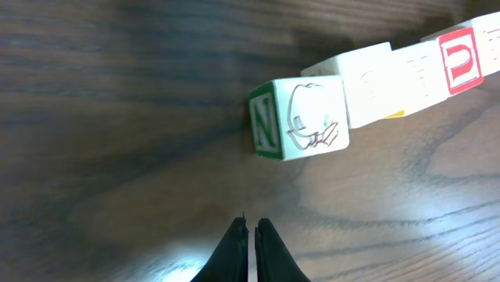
width of the block near (298, 104): 1.5 in.
the block near (298, 104) depth: 3.6 in.
